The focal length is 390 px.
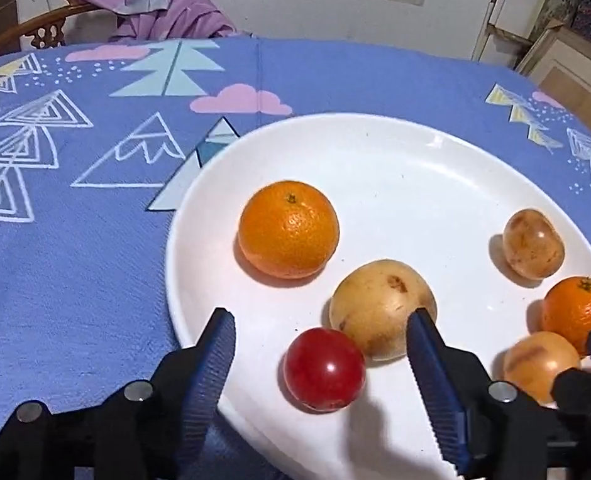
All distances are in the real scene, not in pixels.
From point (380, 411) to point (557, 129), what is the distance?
450 millimetres

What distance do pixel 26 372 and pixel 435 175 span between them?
0.907 feet

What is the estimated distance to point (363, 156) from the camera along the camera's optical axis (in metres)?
0.256

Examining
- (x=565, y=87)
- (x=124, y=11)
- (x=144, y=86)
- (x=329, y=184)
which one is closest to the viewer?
(x=329, y=184)

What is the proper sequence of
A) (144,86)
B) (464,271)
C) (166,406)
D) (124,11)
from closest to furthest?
(166,406)
(464,271)
(144,86)
(124,11)

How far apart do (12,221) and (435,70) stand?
482 mm

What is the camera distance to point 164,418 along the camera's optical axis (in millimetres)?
73

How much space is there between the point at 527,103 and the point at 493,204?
30.3cm

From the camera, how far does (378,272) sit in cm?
15.4

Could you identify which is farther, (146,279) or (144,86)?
(144,86)

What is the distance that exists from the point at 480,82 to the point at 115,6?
81.4 centimetres

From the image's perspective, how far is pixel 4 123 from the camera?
25.4 centimetres

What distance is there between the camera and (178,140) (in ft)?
0.877

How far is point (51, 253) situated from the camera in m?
0.185

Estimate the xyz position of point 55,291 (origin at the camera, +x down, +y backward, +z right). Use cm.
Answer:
(2.8, -17.0, -12.4)

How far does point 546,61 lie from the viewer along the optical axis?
1.100m

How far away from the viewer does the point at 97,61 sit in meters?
0.337

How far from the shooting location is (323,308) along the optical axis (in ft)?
0.600

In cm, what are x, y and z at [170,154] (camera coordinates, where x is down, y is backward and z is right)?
(-5.9, -25.6, -8.8)

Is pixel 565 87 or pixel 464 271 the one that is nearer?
pixel 464 271

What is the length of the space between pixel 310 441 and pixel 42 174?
23.5 centimetres

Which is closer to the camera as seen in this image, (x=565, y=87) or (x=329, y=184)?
(x=329, y=184)

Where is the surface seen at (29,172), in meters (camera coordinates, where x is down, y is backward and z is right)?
(-0.045, -0.223, -0.189)
